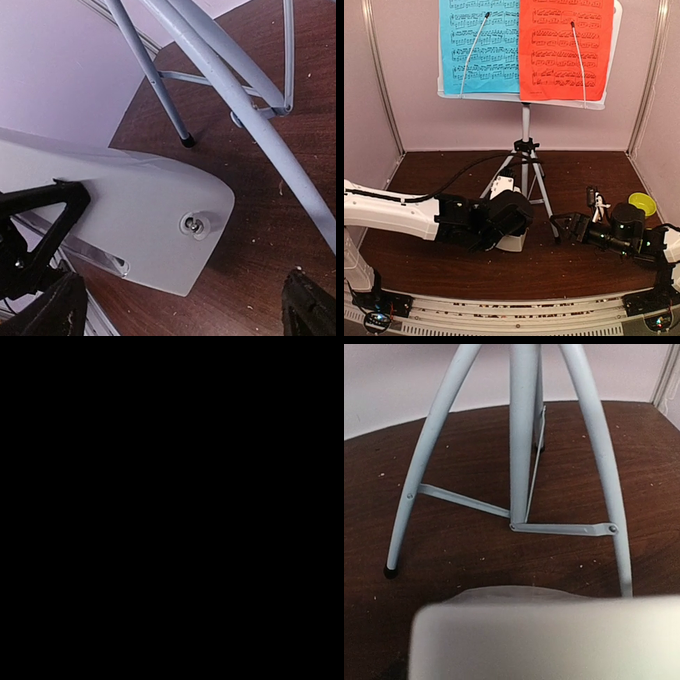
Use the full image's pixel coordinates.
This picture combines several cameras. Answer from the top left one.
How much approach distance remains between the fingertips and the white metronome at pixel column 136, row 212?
around 8 centimetres
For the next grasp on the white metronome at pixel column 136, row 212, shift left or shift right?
left
